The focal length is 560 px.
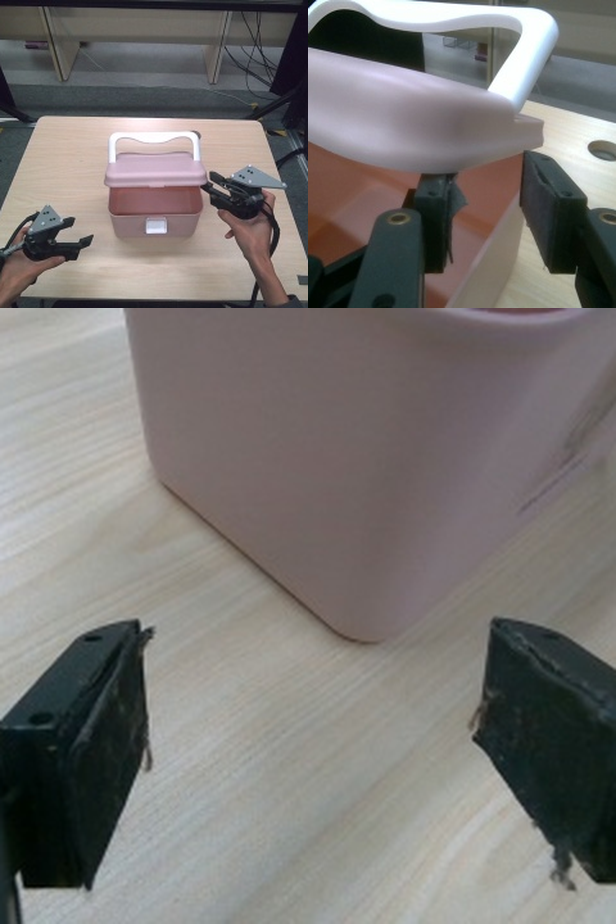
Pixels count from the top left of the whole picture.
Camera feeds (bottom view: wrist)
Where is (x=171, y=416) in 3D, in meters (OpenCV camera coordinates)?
(-0.053, -0.077, 0.212)

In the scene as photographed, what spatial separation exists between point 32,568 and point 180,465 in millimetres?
74

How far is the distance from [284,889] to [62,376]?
0.937 feet

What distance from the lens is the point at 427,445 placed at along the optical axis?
137 millimetres

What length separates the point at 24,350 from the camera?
31.2 centimetres

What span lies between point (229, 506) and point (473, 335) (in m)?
0.123

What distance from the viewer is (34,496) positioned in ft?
0.800

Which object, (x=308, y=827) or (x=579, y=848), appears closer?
(x=579, y=848)

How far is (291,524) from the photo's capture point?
0.631 ft

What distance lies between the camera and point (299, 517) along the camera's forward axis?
18.6 cm

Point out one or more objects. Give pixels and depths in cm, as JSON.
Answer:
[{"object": "box", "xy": [371, 434], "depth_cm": 14.1}]

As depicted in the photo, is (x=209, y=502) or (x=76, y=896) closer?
(x=76, y=896)

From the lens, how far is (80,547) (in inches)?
9.04

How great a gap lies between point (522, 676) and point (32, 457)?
0.252m

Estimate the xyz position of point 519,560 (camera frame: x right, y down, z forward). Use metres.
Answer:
(0.095, -0.025, 0.256)

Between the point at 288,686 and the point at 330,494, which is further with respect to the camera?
the point at 288,686

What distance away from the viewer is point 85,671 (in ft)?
0.262

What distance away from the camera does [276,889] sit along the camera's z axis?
0.533 ft
